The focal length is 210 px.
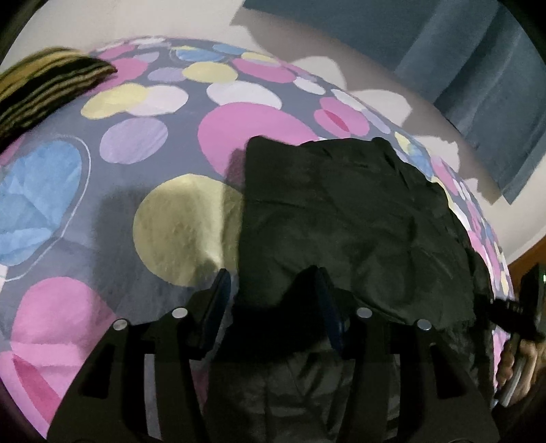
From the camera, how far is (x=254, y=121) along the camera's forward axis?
25.9 cm

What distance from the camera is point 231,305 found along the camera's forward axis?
0.124 meters

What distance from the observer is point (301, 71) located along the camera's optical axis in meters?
0.474

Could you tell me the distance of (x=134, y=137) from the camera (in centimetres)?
17.5

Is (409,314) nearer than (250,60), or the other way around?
(409,314)

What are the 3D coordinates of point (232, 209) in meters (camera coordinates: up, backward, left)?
(0.009, -0.174, 0.032)

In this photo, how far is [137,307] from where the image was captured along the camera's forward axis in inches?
4.09

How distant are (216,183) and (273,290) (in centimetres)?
10.8

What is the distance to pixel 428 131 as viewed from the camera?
2.008ft

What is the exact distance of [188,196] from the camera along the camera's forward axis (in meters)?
0.164

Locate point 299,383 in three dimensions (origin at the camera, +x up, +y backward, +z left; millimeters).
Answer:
(-96, -96, -16)

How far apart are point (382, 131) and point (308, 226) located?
1.360 ft

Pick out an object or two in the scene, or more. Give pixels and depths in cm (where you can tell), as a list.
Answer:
- blue curtain [478, 61]
- dotted cover [143, 136]: 17.9 cm
- large black jacket [355, 218]: 18.4 cm

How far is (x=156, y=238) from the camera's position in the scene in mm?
134

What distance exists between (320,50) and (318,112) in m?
0.379

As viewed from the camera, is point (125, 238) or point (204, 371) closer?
point (204, 371)

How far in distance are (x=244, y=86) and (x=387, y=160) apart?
10.54 inches

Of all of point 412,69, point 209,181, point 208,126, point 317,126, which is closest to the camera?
point 209,181
